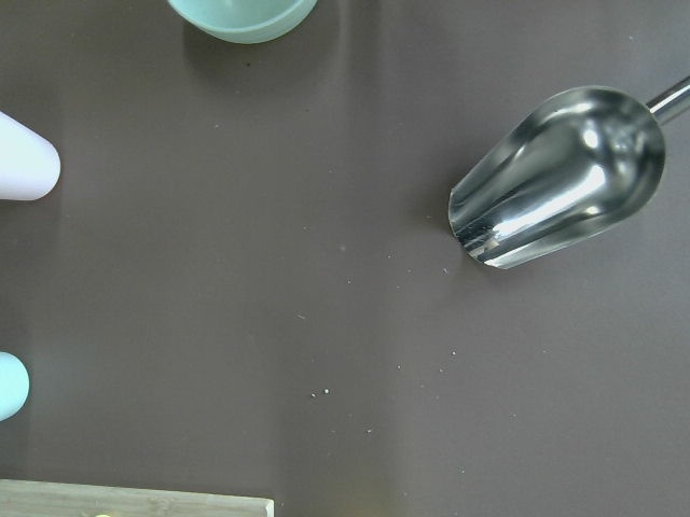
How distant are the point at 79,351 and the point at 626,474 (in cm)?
43.5

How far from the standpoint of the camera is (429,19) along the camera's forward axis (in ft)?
1.304

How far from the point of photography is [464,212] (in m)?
0.367

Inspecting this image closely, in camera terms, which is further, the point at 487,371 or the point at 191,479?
the point at 191,479

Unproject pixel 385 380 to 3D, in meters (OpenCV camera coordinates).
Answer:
(0.030, 0.095, 0.380)

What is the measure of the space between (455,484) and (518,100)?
0.293 metres

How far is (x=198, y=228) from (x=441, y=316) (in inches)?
8.21

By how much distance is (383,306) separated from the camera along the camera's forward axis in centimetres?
38.5

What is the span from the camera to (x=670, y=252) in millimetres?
358

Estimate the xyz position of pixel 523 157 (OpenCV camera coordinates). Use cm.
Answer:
(12.4, -7.0, 35.0)

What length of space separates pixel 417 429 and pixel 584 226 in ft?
0.621

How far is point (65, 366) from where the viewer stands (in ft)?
1.381

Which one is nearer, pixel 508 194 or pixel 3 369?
pixel 508 194

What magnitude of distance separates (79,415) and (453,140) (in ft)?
1.245

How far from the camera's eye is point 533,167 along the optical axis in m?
0.350

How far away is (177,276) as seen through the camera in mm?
412

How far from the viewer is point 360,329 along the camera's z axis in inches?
15.20

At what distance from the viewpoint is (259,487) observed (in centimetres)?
38.8

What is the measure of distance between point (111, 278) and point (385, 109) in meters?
0.268

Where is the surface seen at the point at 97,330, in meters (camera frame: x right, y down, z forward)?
(-0.209, 0.062, 0.419)

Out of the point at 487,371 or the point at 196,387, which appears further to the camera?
the point at 196,387
